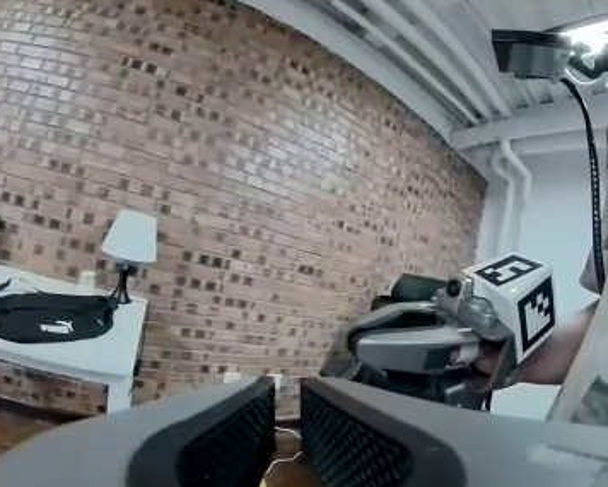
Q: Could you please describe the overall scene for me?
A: This is an indoor room with a large brick wall and pipes running along a white ceiling. A white table on the left holds a black bag and a lamp with a white shade. On the right, a person's arm is by a gripper device with printed square markers, and another gripper's dark jaws show at the bottom edge.
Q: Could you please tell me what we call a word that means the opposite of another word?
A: An antonym
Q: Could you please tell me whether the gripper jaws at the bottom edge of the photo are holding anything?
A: No, the jaws at the bottom edge have an empty gap between them.
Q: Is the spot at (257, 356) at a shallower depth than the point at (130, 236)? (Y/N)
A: N
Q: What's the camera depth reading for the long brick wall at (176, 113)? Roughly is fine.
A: 40 inches
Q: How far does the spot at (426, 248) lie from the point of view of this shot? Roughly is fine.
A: 78 inches
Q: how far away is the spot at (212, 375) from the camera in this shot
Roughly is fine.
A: 47 inches
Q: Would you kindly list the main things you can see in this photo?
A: I can see a brick wall, a white table, a lamp, a black bag, ceiling pipes, and gripper devices, one of them with black-and-white square markers.
